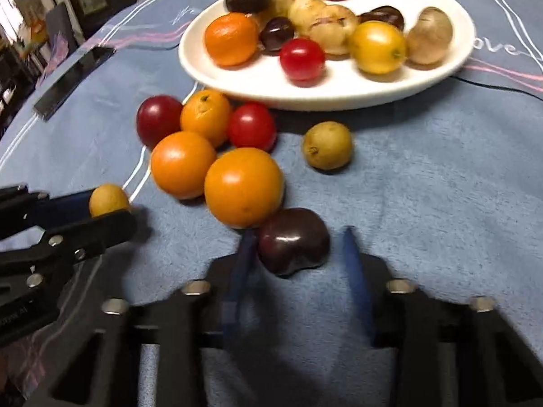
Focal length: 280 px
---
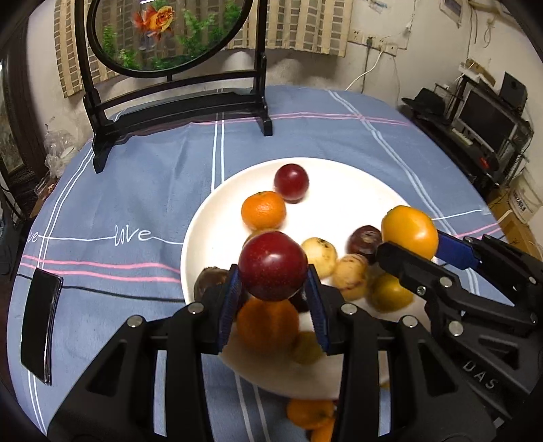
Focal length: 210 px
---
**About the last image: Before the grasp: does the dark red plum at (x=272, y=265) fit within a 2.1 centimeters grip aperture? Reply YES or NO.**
NO

